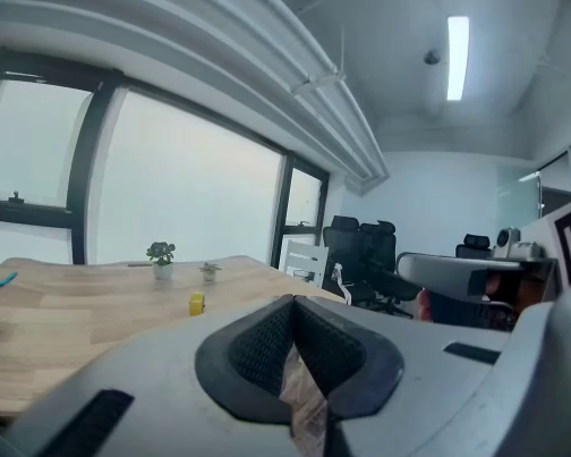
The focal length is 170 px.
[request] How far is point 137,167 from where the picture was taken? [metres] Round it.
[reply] Close to 0.86 m.
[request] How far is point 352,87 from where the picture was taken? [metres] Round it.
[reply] Close to 2.00 m.
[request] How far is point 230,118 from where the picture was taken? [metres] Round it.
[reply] Close to 1.21 m.
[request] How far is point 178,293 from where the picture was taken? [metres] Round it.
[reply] Close to 0.57 m.
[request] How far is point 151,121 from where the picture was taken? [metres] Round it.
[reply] Close to 0.84 m.
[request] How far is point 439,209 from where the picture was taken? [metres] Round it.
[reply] Close to 2.18 m.
